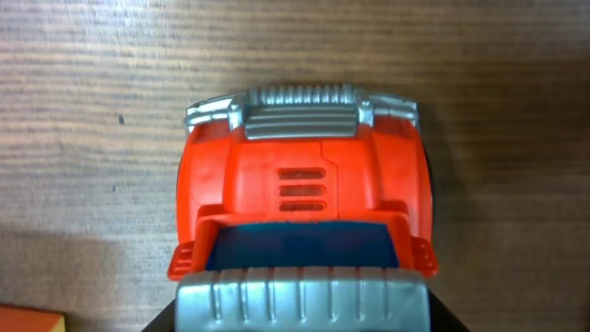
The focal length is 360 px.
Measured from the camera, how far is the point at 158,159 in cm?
11.7

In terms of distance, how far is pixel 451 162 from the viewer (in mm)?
114

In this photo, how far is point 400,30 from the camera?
0.101m

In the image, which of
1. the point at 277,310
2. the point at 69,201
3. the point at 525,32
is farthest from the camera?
the point at 69,201

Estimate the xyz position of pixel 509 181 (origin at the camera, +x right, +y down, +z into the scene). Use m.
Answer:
(0.070, 0.005, 0.115)

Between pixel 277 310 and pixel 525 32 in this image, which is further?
pixel 525 32

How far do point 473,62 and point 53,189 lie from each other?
0.138m

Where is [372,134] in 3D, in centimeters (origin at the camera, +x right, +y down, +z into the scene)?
(1.8, -0.7, 8.2)

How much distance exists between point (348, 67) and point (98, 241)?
0.103 m

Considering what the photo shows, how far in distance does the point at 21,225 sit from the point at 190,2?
9.6 centimetres

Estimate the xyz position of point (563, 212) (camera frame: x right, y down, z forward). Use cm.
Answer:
(9.2, 1.6, 11.9)

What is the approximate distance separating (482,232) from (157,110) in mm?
114

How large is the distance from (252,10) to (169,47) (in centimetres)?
2.6

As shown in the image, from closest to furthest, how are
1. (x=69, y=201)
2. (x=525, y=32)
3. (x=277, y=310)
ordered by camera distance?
(x=277, y=310)
(x=525, y=32)
(x=69, y=201)

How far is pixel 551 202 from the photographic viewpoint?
0.117 m

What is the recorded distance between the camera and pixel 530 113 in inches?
4.23

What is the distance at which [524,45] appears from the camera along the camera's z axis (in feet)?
0.332

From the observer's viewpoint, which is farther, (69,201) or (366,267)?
(69,201)

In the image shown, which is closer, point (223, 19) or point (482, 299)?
point (223, 19)

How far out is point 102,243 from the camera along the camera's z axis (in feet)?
0.421

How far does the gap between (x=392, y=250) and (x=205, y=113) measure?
2.14 inches

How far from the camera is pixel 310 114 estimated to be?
0.275 feet

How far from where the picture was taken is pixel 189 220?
8.0 cm
